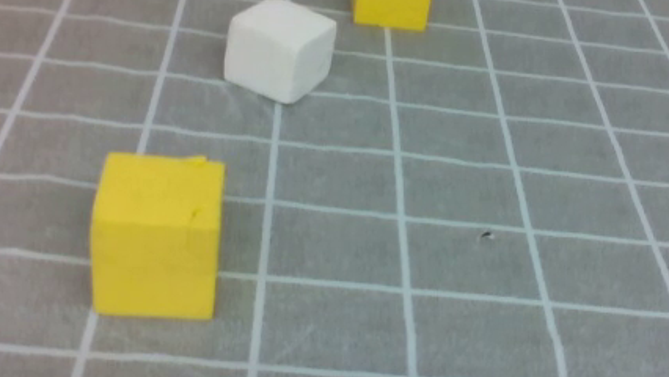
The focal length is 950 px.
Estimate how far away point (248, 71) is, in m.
0.392
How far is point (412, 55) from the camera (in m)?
0.446
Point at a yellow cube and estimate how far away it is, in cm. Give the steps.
Location: (154, 220)
Edges: (151, 317), (161, 157)
Apparent span = sqrt((161 - 151)**2 + (317 - 157)**2) = 160 px
Physical span ~ 4.9 cm
Depth = focal length * physical span / apparent span = 950 * 4.9 / 160 = 29.1 cm
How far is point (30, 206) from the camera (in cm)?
32.1
